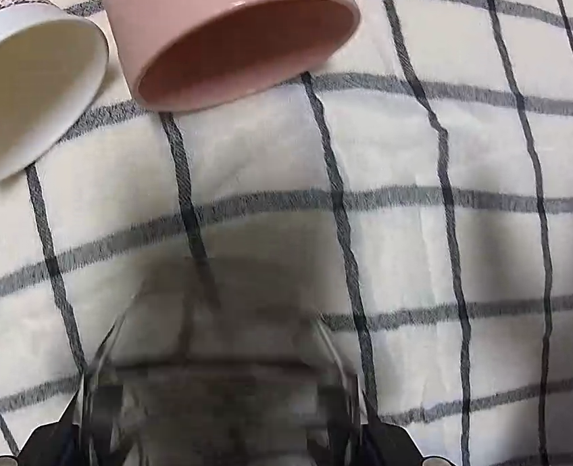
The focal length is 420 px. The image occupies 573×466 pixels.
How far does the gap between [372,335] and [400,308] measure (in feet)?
0.06

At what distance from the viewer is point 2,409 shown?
0.15m

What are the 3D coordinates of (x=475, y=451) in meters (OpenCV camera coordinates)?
(0.111, 0.115, 0.191)

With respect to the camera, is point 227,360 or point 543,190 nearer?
point 227,360

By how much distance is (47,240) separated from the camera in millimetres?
149

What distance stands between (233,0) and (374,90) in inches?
3.63

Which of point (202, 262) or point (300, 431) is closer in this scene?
point (300, 431)

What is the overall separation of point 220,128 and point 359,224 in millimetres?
66

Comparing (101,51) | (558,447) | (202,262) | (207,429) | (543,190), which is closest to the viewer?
(207,429)

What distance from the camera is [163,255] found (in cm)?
15.7

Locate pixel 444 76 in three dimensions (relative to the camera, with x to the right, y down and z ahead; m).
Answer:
(0.072, -0.071, 0.168)

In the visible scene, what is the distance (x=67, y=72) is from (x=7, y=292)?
0.10 metres

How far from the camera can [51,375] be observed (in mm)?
153

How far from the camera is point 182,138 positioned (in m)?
0.15

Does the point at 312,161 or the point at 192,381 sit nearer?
the point at 192,381

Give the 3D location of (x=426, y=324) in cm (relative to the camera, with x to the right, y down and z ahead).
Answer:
(6.4, 3.9, 17.7)

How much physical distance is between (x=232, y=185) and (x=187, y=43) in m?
0.06

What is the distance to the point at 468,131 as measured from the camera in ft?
0.56

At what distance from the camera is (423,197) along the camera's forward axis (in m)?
0.17

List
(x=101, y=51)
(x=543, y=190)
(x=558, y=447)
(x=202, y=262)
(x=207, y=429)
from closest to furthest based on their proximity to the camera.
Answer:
(x=207, y=429) < (x=101, y=51) < (x=202, y=262) < (x=543, y=190) < (x=558, y=447)

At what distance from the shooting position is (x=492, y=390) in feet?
0.62

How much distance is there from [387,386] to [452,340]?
38 mm

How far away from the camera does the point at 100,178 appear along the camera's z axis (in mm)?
150
